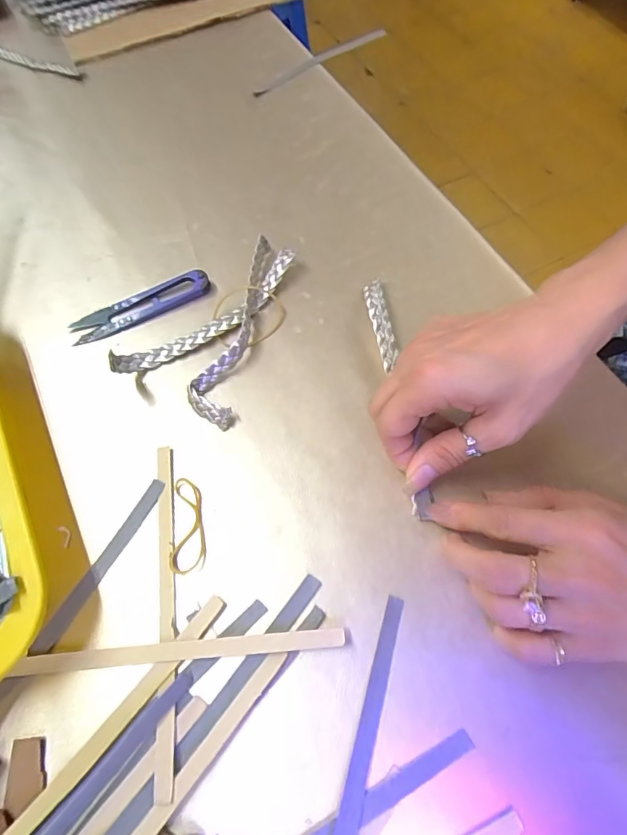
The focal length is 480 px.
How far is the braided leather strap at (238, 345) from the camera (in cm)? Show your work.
Opposite edges: (262, 235), (218, 428)
Physical size ≈ 13.3 cm
Size in the image = sqrt((262 - 218)^2 + (428 - 235)^2) = 198 px
Distance = focal length * physical size / size in the image = 480 * 13.3 / 198 = 32.2 cm
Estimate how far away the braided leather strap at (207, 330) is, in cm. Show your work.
Opposite edges: (111, 371), (294, 262)
Physical size ≈ 14.5 cm
Size in the image = sqrt((294 - 111)^2 + (371 - 262)^2) = 213 px
Distance = focal length * physical size / size in the image = 480 * 14.5 / 213 = 32.7 cm
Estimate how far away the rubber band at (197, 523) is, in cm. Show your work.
Opposite edges: (189, 479), (183, 576)
Physical size ≈ 5.5 cm
Size in the image = sqrt((189 - 183)^2 + (576 - 479)^2) = 97 px
Distance = focal length * physical size / size in the image = 480 * 5.5 / 97 = 27.2 cm
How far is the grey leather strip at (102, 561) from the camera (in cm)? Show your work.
Opposite edges: (163, 484), (35, 654)
Physical size ≈ 11.8 cm
Size in the image = sqrt((163 - 35)^2 + (654 - 484)^2) = 213 px
Distance = focal length * physical size / size in the image = 480 * 11.8 / 213 = 26.6 cm
